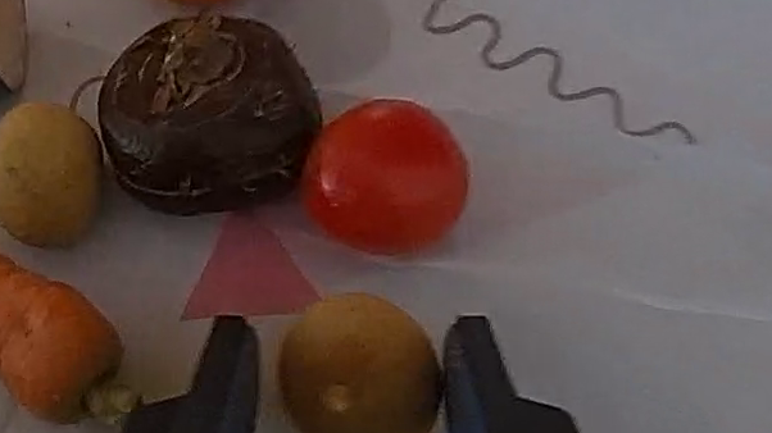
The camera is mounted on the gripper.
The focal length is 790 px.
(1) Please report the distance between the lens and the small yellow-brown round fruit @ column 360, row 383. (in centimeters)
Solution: 11.4 cm.
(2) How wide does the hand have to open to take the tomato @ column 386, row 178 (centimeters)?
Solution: 2.9 cm.
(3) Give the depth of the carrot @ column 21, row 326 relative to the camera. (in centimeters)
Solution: 12.0 cm.
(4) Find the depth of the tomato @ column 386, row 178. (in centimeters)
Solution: 13.6 cm.
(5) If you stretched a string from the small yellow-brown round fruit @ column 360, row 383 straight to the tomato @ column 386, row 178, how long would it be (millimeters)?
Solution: 37 mm.
